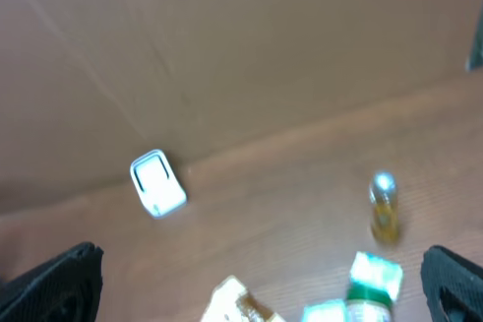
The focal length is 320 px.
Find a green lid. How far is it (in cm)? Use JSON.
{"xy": [361, 291], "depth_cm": 48.1}
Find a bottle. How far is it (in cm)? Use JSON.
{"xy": [383, 189], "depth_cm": 47.8}
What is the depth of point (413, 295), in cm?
51.0
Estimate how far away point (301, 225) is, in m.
0.64
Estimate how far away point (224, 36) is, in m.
0.62
